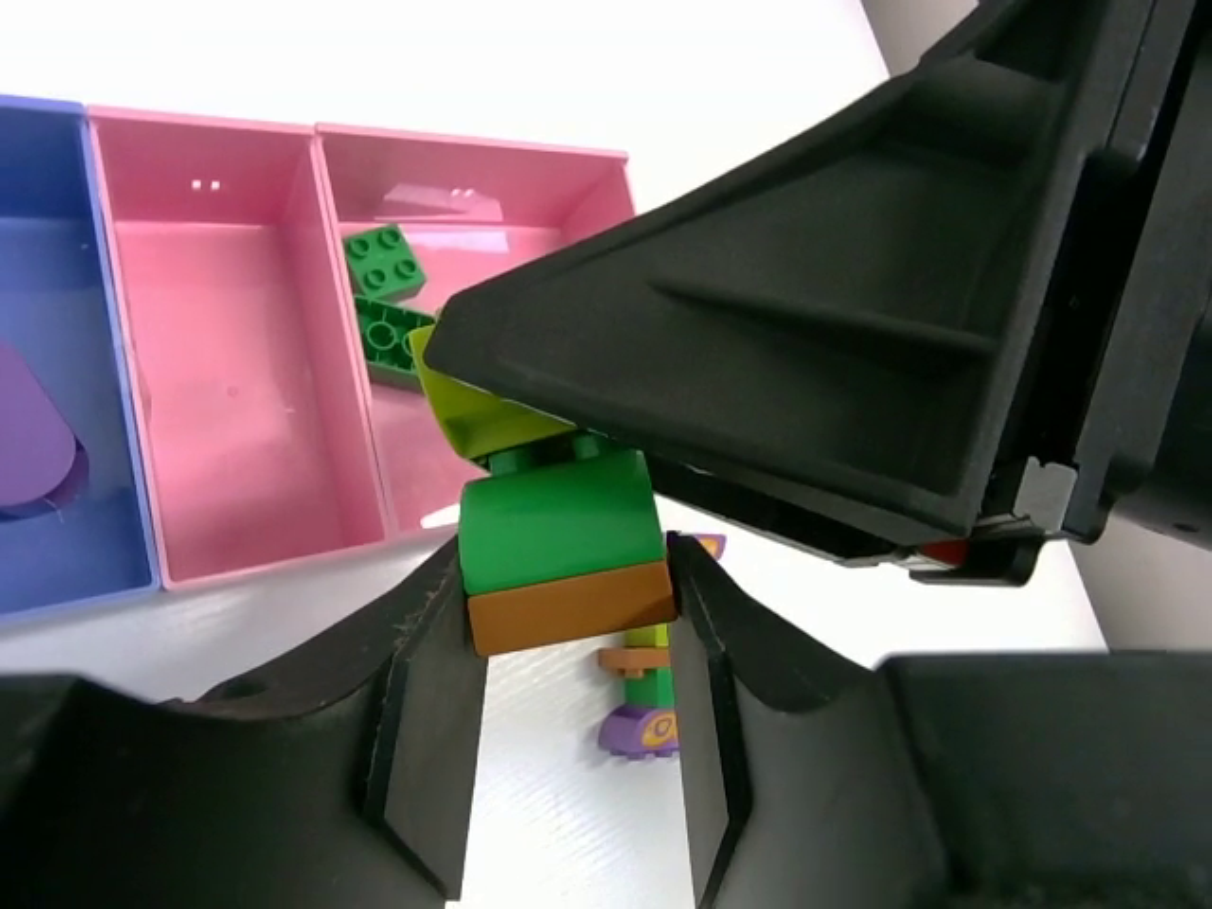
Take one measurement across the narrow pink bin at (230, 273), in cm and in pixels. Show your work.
Physical size: about 17.4 cm
Edges: (206, 119), (277, 562)
Apparent size = sqrt((277 - 206)^2 + (562 - 119)^2) = 449 px
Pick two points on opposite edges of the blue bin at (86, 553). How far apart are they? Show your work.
Physical size: about 17.7 cm
Edges: (79, 106), (79, 606)
Apparent size = 606 - 106 = 500 px
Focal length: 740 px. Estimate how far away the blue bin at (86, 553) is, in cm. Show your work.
Distance from the camera = focal length * physical size / apparent size = 740 * 17.7 / 500 = 26.2 cm
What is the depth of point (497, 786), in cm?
34.3
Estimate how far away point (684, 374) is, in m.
0.110
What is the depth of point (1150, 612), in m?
0.648
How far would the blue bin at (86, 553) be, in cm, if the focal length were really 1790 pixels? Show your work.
Distance from the camera = focal length * physical size / apparent size = 1790 * 17.7 / 500 = 63.4 cm
